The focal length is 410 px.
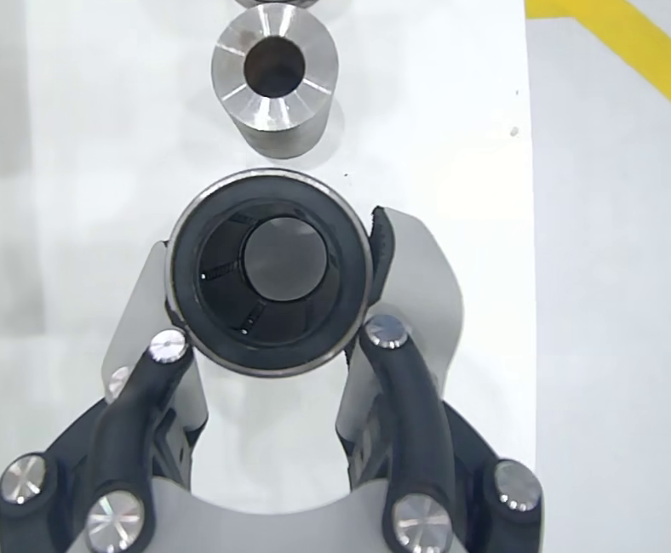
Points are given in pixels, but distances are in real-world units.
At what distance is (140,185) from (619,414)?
3.095 ft

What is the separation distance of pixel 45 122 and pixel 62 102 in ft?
0.04

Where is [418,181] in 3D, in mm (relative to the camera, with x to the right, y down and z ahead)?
(33, -39, 167)

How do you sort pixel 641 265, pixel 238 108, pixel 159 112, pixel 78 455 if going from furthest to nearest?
pixel 641 265 > pixel 159 112 > pixel 238 108 > pixel 78 455

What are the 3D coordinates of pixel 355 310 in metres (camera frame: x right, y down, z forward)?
(0.004, 0.008, 0.093)

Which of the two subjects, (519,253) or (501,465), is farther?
(519,253)

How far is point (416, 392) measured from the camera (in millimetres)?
78

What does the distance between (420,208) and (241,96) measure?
0.09 m

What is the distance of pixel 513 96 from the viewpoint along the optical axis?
0.16 meters

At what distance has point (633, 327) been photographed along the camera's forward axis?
0.80 metres

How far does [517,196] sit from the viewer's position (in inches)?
6.67

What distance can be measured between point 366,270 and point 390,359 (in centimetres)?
2.1

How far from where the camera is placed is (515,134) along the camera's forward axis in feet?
0.55

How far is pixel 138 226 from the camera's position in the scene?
16.5 cm

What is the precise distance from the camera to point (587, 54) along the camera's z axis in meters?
0.75

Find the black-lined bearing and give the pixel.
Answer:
(265, 276)

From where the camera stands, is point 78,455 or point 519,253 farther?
point 519,253

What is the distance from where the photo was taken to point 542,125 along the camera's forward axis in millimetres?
763

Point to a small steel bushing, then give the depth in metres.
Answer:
(275, 75), 0.114 metres
